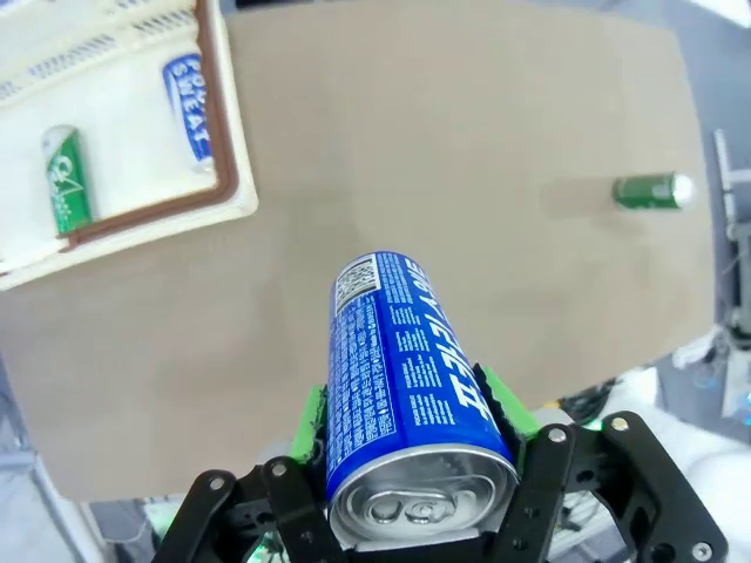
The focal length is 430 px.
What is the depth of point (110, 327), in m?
0.457
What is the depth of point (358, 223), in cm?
50.4
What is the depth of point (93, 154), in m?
0.424
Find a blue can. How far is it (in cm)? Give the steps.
Pixel: (399, 365)
Edges: (326, 400), (481, 390)
Size in pixels = √((481 − 326)² + (400 − 390)²) = 155 px
True size ≈ 4.6 cm
Distance from the camera = focal length × true size / size in pixels = 430 × 4.6 / 155 = 12.8 cm
